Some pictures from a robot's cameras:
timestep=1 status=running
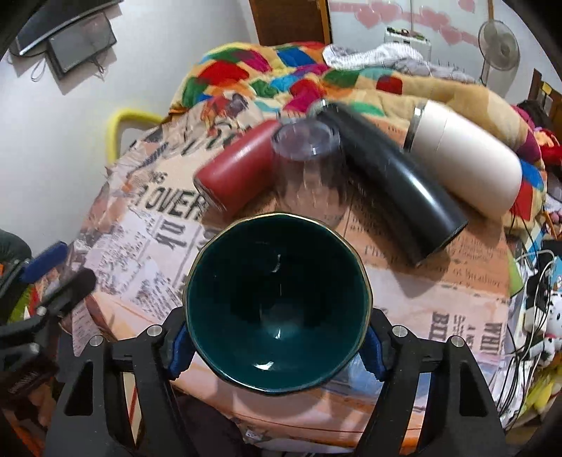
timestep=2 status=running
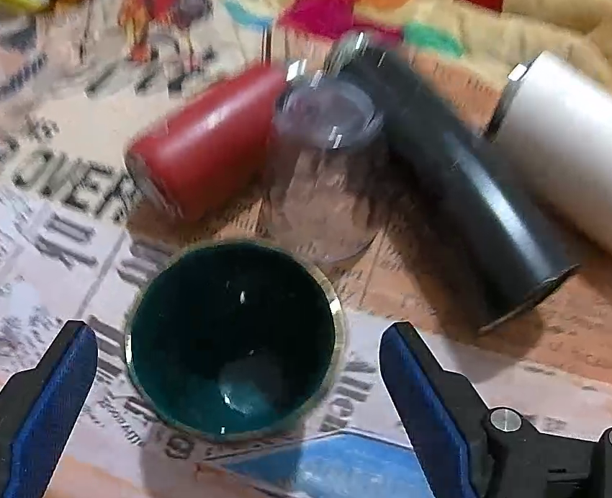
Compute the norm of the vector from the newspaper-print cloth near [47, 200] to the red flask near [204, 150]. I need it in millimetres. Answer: 143
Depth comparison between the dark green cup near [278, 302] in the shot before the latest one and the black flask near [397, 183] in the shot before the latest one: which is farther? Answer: black flask
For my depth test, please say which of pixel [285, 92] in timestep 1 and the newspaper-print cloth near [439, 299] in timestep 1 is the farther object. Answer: pixel [285, 92] in timestep 1
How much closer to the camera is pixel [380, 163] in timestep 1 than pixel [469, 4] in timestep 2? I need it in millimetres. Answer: 439
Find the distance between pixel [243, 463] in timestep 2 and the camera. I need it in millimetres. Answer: 201
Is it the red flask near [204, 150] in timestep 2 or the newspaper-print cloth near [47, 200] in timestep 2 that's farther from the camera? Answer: newspaper-print cloth
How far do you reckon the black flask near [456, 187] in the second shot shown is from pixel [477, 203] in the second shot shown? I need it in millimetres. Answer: 14
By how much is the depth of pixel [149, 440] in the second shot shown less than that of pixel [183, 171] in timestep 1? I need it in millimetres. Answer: 102
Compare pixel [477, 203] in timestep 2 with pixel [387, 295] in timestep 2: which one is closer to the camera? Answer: pixel [477, 203] in timestep 2
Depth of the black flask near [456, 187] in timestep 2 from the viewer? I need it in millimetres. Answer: 217
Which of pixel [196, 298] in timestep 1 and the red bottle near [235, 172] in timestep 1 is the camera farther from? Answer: red bottle near [235, 172] in timestep 1
